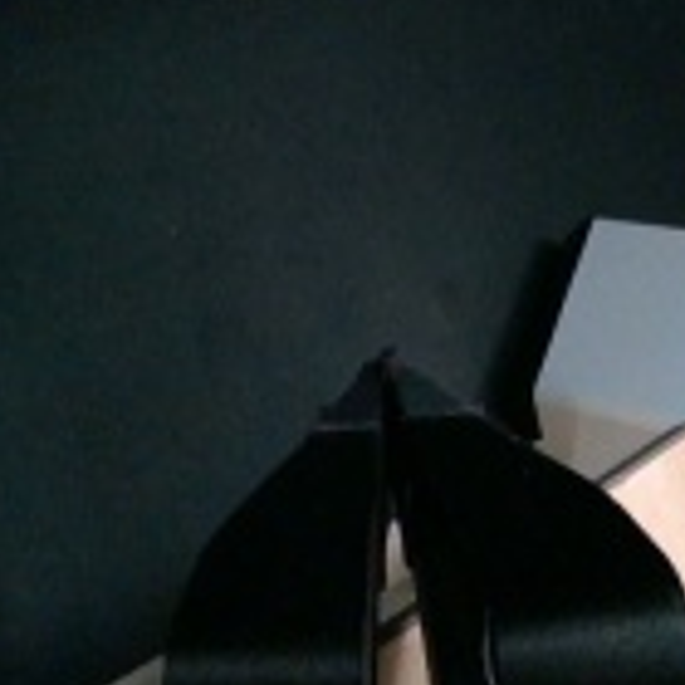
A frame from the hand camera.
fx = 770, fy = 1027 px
**Question:** Along the viewing direction, how far away is the spot at pixel [51, 379]? (in cm)
**Answer:** The camera depth at the spot at pixel [51, 379] is 18.5 cm.

**Question:** Let me know the depth of the spot at pixel [222, 203]. (in cm)
**Answer:** The distance from the camera to the spot at pixel [222, 203] comes out to 21.3 cm.

**Question:** Looking at this photo, would you say the spot at pixel [149, 618] is nearer to the camera than the spot at pixel [516, 266]?
**Answer:** yep

**Question:** What's the range from the camera to the spot at pixel [173, 17]? (in cm)
**Answer:** The spot at pixel [173, 17] has a depth from the camera of 21.2 cm.

**Question:** i need the depth for the spot at pixel [36, 457]
(in cm)
**Answer:** The distance from the camera to the spot at pixel [36, 457] comes out to 18.2 cm.

**Question:** Report the depth value at the spot at pixel [46, 428]. (in cm)
**Answer:** The estimated depth of the spot at pixel [46, 428] from the camera is 18.4 cm.

**Question:** What is the distance between the spot at pixel [46, 428] and the spot at pixel [149, 618], measured point to point? (in cm)
**Answer:** As the crow flies, the spot at pixel [46, 428] to the spot at pixel [149, 618] is 4.2 cm.

**Question:** Distance of the spot at pixel [51, 379] relative to the spot at pixel [516, 266]? (in cm)
**Answer:** The spot at pixel [51, 379] lies at a distance from the spot at pixel [516, 266] of about 15.2 cm.

